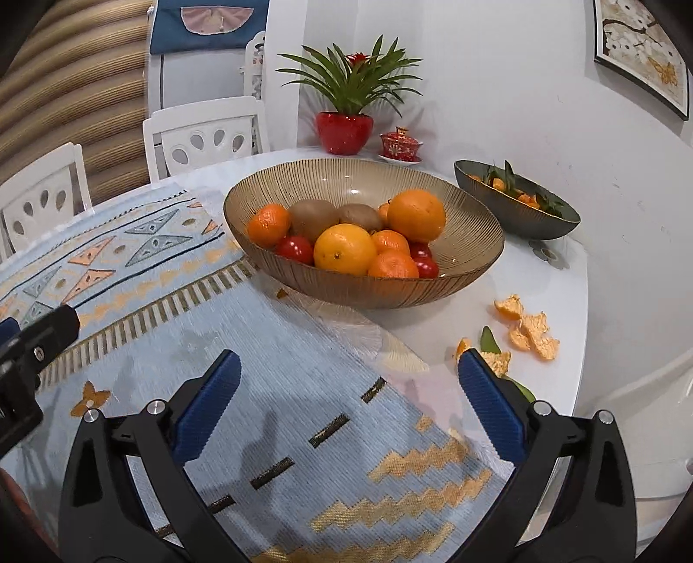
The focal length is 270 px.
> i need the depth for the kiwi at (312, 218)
Estimated at 24.5 cm.
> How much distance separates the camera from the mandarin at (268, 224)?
Around 22.1 cm.
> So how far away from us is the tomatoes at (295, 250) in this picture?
It's roughly 22.7 cm from the lens.
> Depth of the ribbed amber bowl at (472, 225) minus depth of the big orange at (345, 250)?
It's 6.1 cm farther away.
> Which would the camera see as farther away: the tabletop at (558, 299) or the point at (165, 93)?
The point at (165, 93), it's more distant.
